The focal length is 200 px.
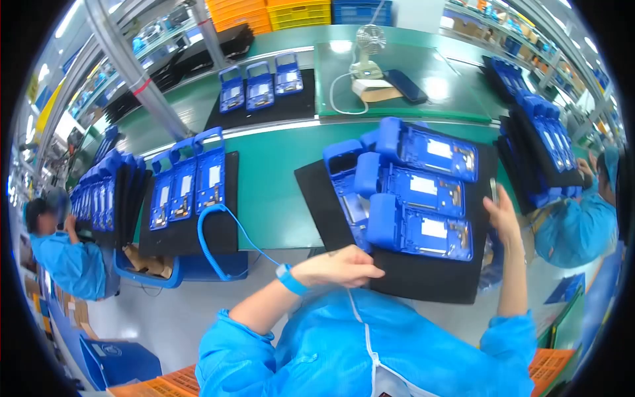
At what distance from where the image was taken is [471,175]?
13.14 inches

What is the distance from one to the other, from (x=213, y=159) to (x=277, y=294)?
1.200ft

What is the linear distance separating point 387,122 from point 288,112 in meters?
0.294

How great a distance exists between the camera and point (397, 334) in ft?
0.858

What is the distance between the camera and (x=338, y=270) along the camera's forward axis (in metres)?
0.262

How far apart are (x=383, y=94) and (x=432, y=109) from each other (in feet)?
0.510

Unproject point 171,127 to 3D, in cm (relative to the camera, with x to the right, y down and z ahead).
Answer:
(-42.7, -19.2, 43.7)

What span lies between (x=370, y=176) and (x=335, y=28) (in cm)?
192.0

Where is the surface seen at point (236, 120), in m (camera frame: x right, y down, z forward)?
(-0.247, -0.215, 0.525)

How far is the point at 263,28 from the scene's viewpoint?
3.782 ft

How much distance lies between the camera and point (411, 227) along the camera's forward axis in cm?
32.0

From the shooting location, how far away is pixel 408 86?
500mm

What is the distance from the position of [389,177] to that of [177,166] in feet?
1.758

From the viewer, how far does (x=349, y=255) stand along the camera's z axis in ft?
0.940

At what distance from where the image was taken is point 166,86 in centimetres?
75.0

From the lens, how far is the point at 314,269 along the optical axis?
10.78 inches

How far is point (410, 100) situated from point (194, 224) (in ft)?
2.144

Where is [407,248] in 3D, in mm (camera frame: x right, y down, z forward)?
(137, 84, 297)
